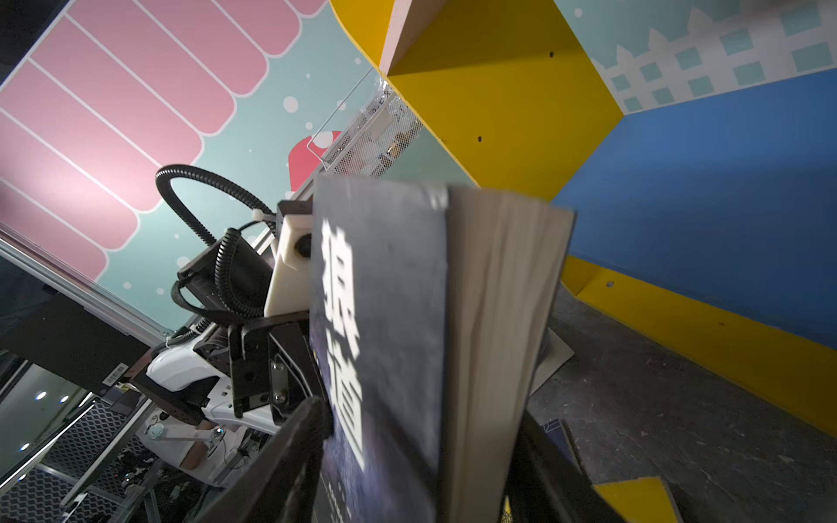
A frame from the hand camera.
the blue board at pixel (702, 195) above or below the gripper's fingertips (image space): above
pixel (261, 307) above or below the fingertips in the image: above
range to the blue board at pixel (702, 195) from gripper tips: 29.2 centimetres
